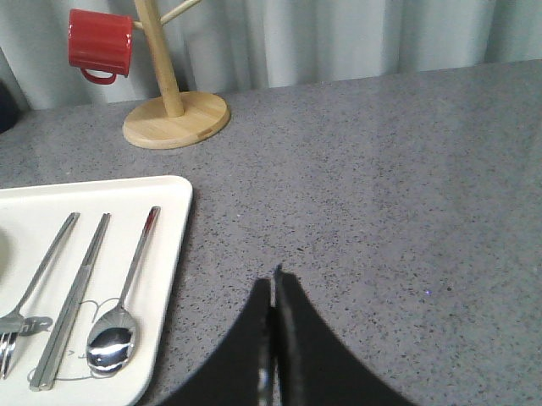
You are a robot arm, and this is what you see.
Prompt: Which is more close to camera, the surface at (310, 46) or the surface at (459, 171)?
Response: the surface at (459, 171)

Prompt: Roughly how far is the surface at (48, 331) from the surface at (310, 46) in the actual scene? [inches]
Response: 19.7 inches

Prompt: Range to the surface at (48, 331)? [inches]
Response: 13.3 inches

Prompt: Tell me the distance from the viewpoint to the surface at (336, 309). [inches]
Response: 12.9 inches

